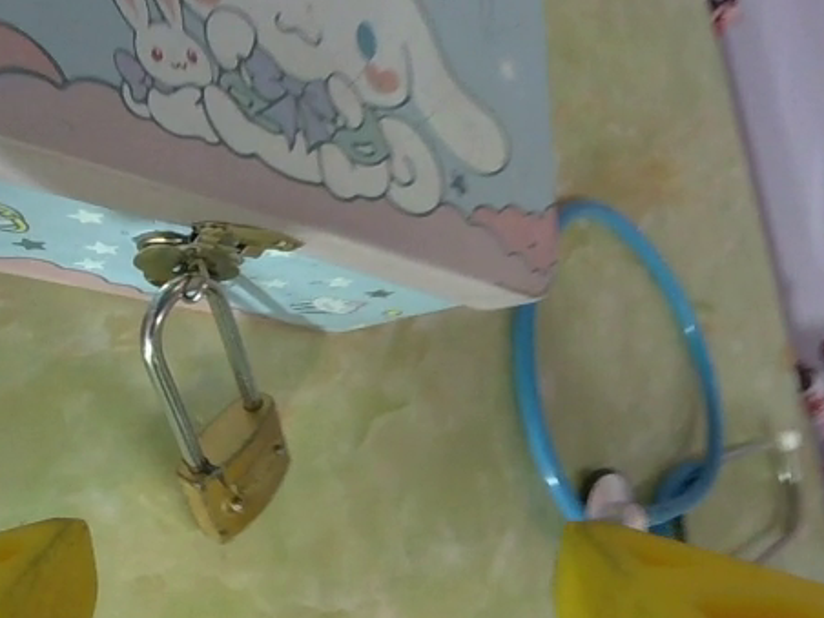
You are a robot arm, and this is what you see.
the small brass padlock at pixel (228, 471) left-right offset from the fingertips ... 0.022 m left
the blue stethoscope tube at pixel (704, 369) left or right of hand ... right
the pale blue cartoon tin at pixel (279, 33) in-plane gripper correction ... 0.009 m left / 0.049 m up
forward TCP travel left to the small brass padlock at pixel (228, 471) ... 0.056 m
the pale blue cartoon tin at pixel (279, 33) approach depth from fingertips ... 0.069 m
jaw tips to the blue stethoscope tube at pixel (704, 369) forward along the approach axis ... 0.253 m
